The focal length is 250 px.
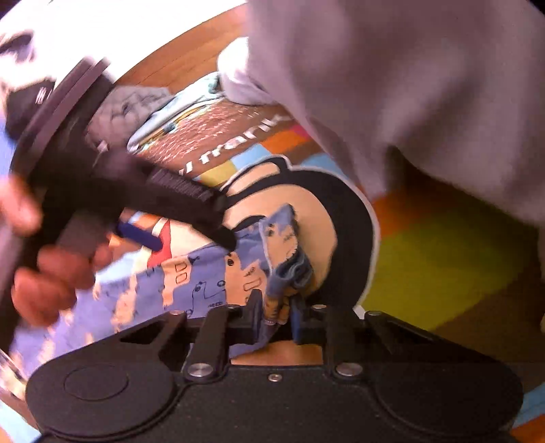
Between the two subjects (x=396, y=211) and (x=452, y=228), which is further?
(x=396, y=211)

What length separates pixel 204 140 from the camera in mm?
671

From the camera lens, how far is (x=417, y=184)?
20.6 centimetres

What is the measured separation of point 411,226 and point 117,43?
2272mm

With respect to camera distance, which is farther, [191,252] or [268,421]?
[191,252]

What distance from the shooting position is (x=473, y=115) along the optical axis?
65 mm

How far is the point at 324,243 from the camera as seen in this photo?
0.22m

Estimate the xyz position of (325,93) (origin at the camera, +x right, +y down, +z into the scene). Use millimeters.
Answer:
(29, -82, 131)

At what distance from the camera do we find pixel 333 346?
0.07 m

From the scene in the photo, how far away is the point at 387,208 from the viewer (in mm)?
209

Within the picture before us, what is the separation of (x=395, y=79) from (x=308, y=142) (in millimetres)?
294

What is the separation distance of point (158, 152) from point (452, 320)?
1051 mm

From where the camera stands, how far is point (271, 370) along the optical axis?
0.06 meters

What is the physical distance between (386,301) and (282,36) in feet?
0.60

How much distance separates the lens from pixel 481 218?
150 millimetres

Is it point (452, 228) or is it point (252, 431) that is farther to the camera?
point (452, 228)

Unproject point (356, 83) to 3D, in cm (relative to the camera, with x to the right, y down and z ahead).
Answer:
(4.0, -7.5, 10.7)

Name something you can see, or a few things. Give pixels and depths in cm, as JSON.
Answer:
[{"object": "pants", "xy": [204, 273], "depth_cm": 25.3}]
